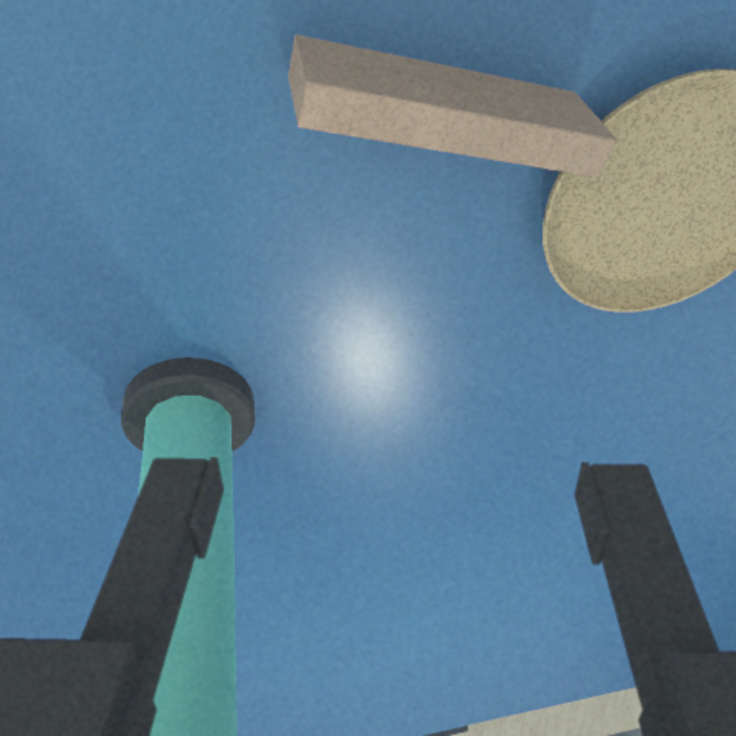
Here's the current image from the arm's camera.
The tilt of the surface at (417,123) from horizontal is 0 deg.
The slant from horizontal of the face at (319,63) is 90 deg.
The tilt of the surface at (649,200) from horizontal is 0 deg.
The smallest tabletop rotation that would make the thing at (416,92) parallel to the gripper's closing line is 15 deg.
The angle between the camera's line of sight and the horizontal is 45 deg.
